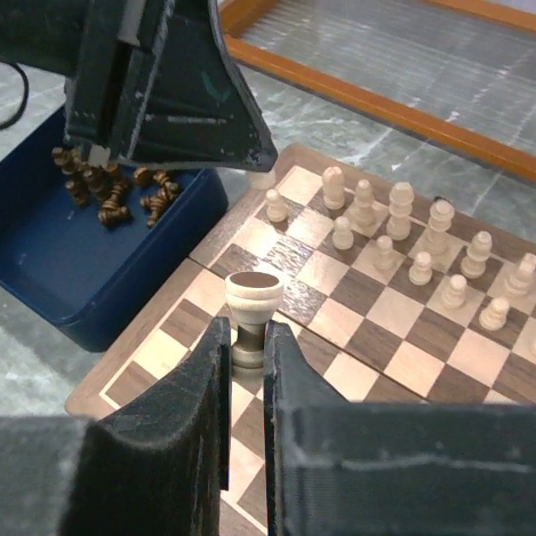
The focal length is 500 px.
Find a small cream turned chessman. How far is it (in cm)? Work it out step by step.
Pixel: (254, 288)
Edge pixels: (254, 272), (254, 368)
Apparent size = 368 - 272 = 96 px
Physical size ~ 2.8 cm
Distance = focal length * physical size / apparent size = 500 * 2.8 / 96 = 14.6 cm
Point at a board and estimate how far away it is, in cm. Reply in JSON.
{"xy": [399, 349], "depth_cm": 33.4}
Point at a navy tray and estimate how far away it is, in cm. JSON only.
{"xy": [82, 271], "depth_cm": 44.0}
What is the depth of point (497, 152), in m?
0.408
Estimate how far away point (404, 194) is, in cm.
33.8
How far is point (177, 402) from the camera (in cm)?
8.6
